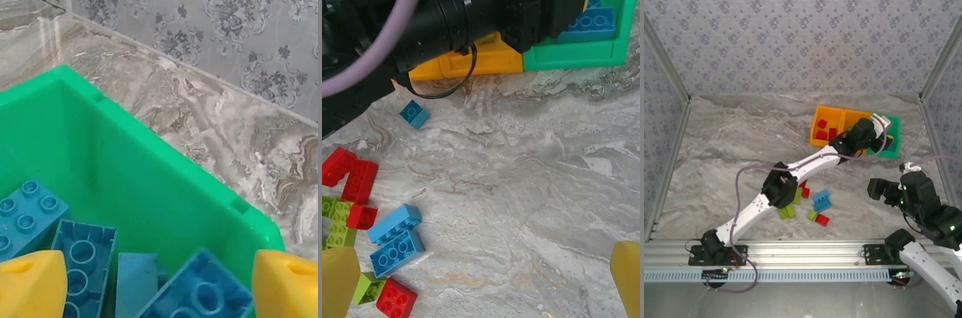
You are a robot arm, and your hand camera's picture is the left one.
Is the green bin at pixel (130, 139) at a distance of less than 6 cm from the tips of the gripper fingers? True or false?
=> False
